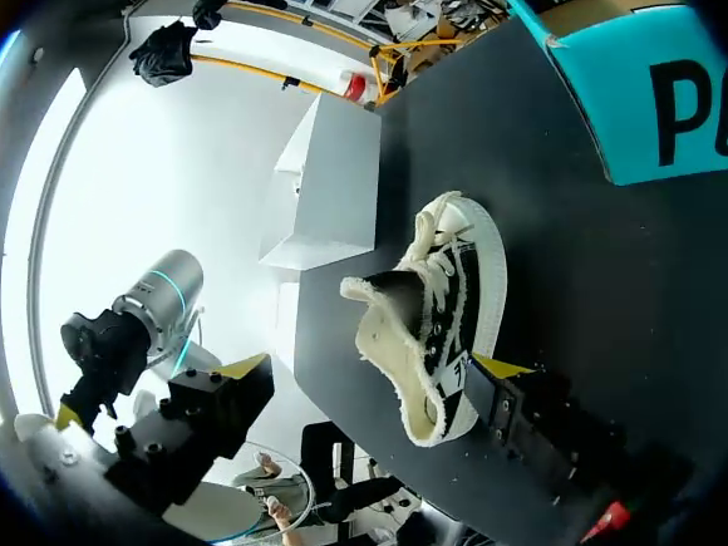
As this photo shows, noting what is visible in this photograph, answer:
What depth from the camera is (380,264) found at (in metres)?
0.422

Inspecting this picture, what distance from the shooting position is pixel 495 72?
23.9 cm

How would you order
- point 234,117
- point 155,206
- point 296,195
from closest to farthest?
1. point 296,195
2. point 155,206
3. point 234,117

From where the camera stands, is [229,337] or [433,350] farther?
[229,337]

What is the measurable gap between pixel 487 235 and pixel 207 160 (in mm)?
1672

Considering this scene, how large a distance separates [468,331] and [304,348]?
0.563 metres

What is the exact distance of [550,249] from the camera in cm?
19.0

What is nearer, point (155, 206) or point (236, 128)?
point (155, 206)

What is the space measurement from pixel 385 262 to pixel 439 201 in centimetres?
17.4

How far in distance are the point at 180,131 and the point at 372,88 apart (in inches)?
61.50

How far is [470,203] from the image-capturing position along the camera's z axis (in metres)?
0.239

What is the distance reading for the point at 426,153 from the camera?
1.163ft

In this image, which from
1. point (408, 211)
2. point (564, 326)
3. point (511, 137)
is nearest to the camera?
point (564, 326)

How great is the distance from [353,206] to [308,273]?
342mm

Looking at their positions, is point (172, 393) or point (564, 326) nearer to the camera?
point (172, 393)

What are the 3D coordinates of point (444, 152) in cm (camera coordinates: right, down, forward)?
(10.9, -16.3, 32.0)

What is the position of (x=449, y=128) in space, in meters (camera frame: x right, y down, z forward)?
(0.118, -0.199, 0.312)

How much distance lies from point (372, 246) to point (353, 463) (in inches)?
77.92

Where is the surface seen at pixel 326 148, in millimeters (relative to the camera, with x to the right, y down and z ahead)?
(-64, -210, 410)

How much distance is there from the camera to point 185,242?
128.3cm

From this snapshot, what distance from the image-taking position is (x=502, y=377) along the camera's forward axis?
3.19 inches

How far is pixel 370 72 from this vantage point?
1.729 m

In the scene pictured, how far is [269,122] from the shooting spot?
1.492m
